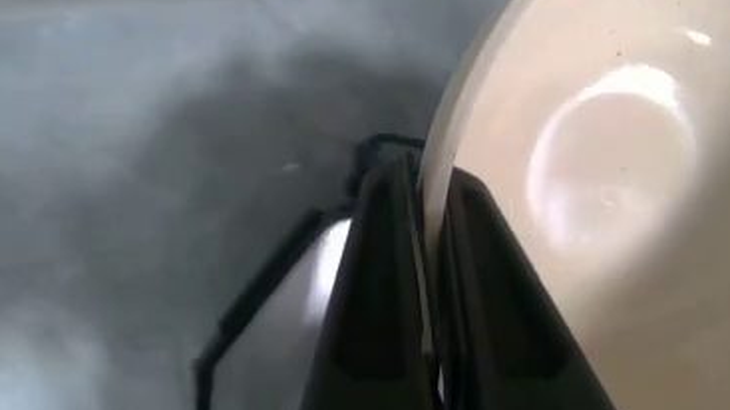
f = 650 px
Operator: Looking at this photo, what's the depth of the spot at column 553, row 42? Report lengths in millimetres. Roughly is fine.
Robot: Approximately 134 mm
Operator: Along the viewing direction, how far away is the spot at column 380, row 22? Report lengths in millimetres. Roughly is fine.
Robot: Approximately 687 mm
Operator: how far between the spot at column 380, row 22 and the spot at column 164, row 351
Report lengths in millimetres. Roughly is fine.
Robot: Approximately 427 mm
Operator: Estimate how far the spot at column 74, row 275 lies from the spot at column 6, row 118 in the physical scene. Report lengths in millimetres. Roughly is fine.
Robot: Approximately 166 mm
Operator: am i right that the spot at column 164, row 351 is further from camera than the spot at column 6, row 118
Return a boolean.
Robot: True
